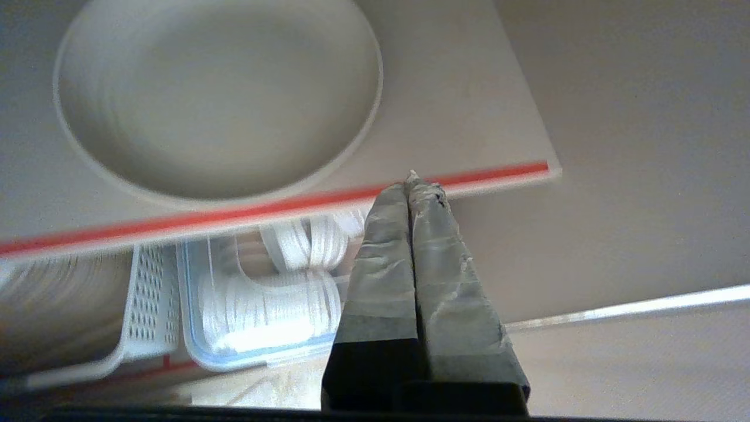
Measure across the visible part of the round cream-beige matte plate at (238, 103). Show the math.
Real size ≈ 19.6 cm
Edges: (55, 103), (378, 103)
Size in pixels = 378 - 55 = 323 px
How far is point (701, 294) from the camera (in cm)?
18.3
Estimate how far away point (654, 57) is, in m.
0.183
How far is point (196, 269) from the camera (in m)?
0.421
